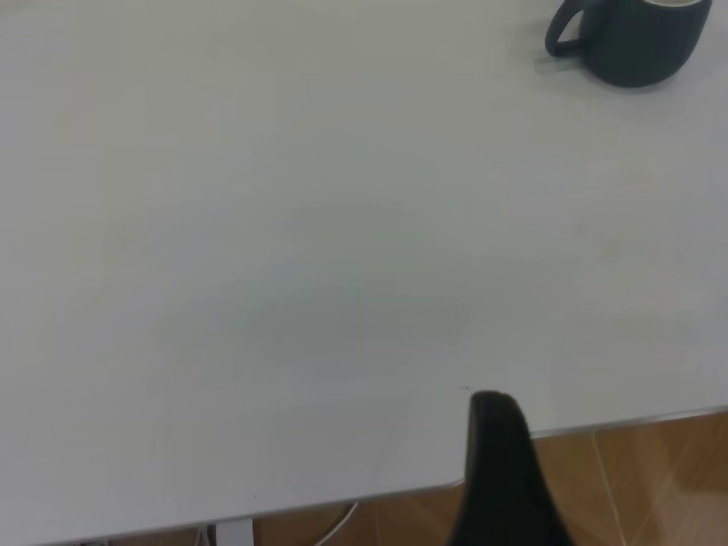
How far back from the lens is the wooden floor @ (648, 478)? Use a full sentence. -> The photo places the wooden floor @ (648, 478) at a depth of 120.8 cm.
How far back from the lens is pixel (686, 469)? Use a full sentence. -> The photo places pixel (686, 469) at a depth of 121.5 cm.
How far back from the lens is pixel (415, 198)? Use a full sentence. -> The photo places pixel (415, 198) at a depth of 53.1 cm.
